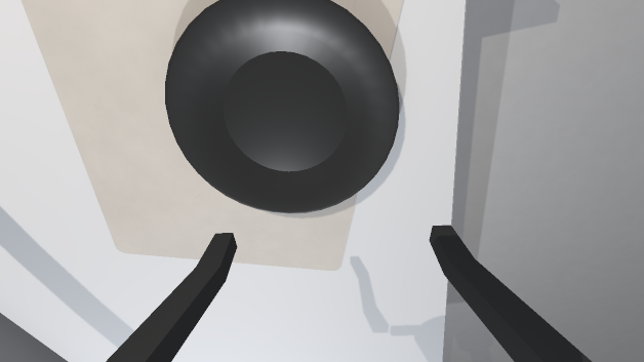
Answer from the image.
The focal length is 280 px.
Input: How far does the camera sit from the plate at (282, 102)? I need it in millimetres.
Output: That's 251 millimetres.
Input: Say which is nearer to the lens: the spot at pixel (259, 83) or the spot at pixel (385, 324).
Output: That would be the spot at pixel (259, 83).
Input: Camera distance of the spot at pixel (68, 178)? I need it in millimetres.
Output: Somewhere near 301 millimetres.
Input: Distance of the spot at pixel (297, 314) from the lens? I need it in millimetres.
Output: The depth is 435 millimetres.
